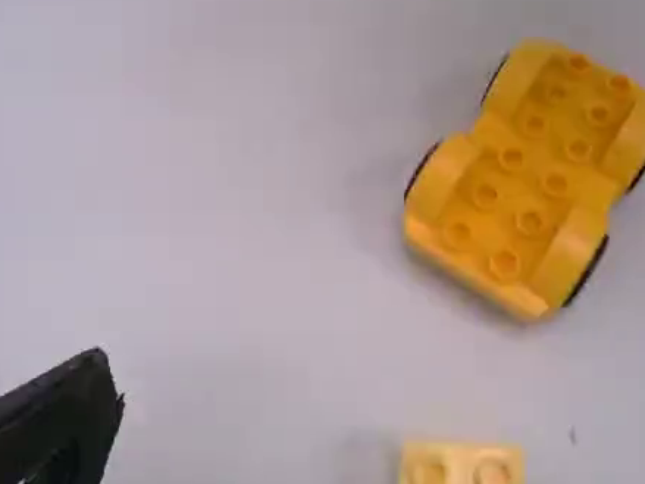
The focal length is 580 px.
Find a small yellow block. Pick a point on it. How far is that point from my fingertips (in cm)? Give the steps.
Where the fingertips would meet: pixel (396, 380), depth ≈ 9.5 cm
Small yellow block: pixel (450, 481), depth ≈ 14.4 cm
Ahead = object depth - fingertip depth = 14.4 - 9.5 = 4.9 cm
Right of the fingertips ≈ 1.4 cm
Down from the fingertips ≈ 4.4 cm
Straight-line distance = √(ahead² + right² + down²) = √(4.9² + 1.4² + 4.4²) = 6.7 cm
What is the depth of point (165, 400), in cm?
17.2
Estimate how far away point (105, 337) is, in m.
0.18
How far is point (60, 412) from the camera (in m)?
0.08
